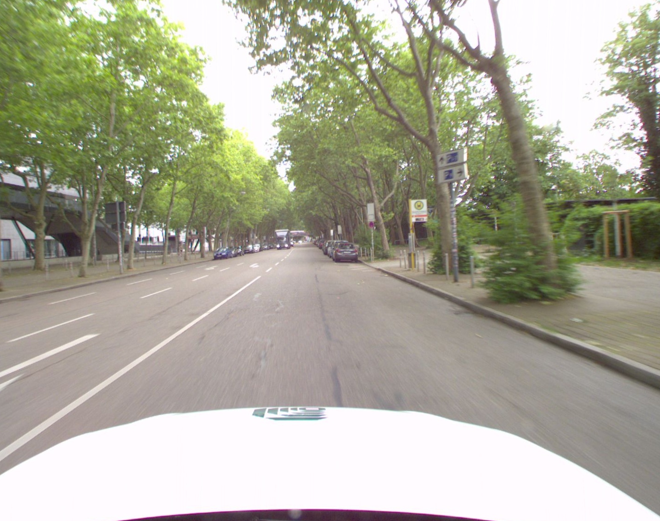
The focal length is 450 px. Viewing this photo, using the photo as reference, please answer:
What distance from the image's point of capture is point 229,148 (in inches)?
1821

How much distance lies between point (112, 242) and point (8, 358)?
5755 cm

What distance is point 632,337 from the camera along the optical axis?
702 centimetres

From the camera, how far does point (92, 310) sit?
11231 millimetres

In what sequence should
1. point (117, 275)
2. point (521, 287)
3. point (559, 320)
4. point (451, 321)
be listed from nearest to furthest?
point (559, 320), point (451, 321), point (521, 287), point (117, 275)

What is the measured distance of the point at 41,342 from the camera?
7.50 metres

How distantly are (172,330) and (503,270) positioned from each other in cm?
745

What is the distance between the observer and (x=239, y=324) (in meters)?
8.45

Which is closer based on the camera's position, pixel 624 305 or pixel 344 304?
pixel 624 305

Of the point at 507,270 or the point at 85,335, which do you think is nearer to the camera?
the point at 85,335

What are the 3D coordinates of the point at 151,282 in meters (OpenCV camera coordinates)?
(-8.26, 1.01, 19.89)

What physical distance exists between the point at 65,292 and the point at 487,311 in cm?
1675

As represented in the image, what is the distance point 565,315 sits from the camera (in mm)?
8756

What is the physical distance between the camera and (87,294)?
52.9 ft

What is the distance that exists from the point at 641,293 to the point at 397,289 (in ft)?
20.6

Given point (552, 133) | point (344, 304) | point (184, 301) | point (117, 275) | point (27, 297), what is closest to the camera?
point (344, 304)

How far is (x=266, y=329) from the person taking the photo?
315 inches

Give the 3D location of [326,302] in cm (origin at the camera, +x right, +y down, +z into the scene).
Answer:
(-15, 103, 1130)

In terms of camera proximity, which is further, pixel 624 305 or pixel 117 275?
pixel 117 275

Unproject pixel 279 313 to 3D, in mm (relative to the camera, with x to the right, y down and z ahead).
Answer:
(-1128, 1116, 9604)

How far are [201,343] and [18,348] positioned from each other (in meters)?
3.12

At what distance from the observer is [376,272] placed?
22.4 m

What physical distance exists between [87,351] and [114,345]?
428 millimetres
